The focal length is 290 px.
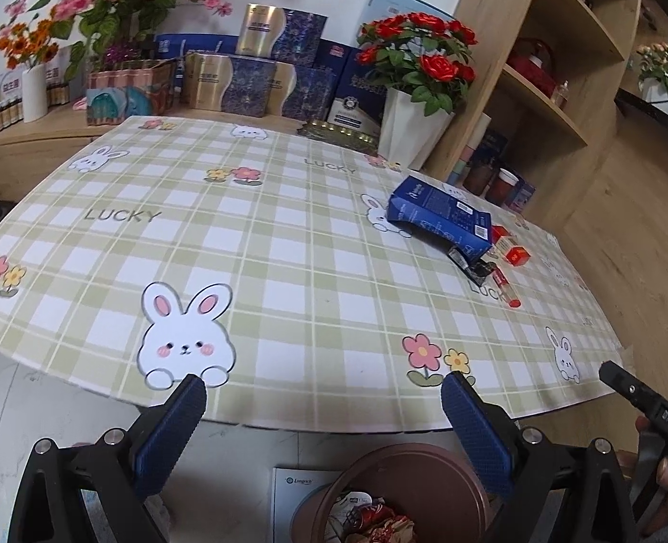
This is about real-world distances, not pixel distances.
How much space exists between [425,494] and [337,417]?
0.368 m

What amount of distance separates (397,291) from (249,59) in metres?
0.692

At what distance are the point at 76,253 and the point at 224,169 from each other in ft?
0.768

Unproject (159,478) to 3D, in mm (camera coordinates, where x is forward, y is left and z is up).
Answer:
(57, 50, -59)

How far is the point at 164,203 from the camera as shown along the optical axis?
284 mm

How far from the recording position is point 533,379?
271mm

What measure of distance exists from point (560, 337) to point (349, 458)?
527 mm

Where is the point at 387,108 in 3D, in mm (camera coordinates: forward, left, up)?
(644, -135, 407)

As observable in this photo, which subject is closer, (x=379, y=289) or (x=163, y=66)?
(x=379, y=289)

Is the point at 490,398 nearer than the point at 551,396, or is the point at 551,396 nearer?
the point at 490,398

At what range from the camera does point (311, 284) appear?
26.7 centimetres

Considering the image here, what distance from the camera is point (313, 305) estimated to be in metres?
0.248

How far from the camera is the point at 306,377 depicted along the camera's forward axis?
0.197 metres

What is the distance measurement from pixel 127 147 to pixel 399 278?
45.8cm

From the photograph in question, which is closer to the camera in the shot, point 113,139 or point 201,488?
point 113,139

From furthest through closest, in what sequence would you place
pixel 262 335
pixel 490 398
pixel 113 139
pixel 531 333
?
pixel 113 139 → pixel 531 333 → pixel 490 398 → pixel 262 335

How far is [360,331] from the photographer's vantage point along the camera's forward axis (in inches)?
9.60

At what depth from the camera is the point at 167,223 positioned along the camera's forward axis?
0.863 ft

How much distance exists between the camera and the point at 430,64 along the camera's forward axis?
46.1 centimetres

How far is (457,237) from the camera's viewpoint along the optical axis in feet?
1.162

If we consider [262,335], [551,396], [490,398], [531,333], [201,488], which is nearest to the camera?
[262,335]

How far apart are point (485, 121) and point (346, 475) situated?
0.810m

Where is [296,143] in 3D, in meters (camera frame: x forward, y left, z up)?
(0.531, 0.069, 0.250)
